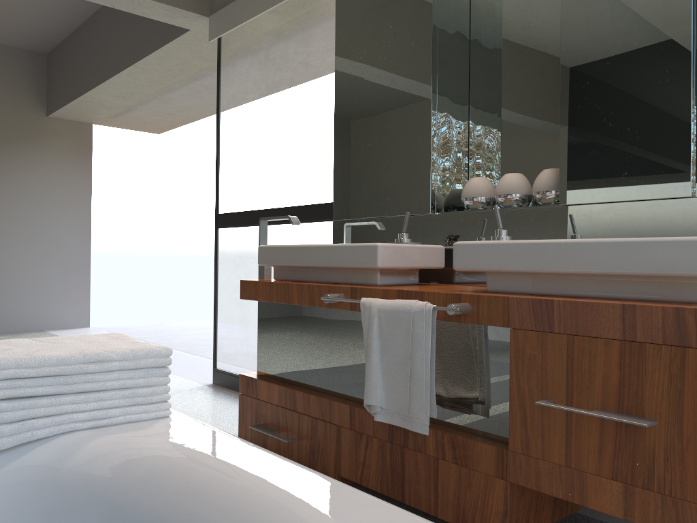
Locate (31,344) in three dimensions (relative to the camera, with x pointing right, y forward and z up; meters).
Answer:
(-0.59, 1.13, -0.17)

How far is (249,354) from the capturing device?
8957 millimetres

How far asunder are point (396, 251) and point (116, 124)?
5.77 meters

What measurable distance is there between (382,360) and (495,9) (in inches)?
60.4

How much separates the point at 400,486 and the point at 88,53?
5.18 meters

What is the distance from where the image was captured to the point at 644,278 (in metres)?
1.42

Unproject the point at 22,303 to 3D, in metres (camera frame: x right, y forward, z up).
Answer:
(-3.46, 6.41, -0.51)

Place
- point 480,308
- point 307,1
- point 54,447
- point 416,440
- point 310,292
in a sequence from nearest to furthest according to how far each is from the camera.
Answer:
point 54,447, point 480,308, point 416,440, point 310,292, point 307,1

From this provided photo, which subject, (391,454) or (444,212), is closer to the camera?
(391,454)

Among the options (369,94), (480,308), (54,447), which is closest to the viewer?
(54,447)

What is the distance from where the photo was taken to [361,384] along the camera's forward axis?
2070 mm

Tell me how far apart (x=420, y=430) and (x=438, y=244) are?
2.88ft

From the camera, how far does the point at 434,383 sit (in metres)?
1.67

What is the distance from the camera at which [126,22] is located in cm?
485

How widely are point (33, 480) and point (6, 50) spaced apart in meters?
6.68

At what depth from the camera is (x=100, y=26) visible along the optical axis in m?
5.32

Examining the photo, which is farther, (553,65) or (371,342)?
(553,65)

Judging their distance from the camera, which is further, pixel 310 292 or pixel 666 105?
pixel 310 292

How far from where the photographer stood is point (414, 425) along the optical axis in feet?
5.54

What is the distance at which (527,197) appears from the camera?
7.08 ft

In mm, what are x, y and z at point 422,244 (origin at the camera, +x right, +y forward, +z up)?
(267, 2184, 39)

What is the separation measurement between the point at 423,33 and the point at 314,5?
6400mm

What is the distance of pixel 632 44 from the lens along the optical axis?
179 centimetres
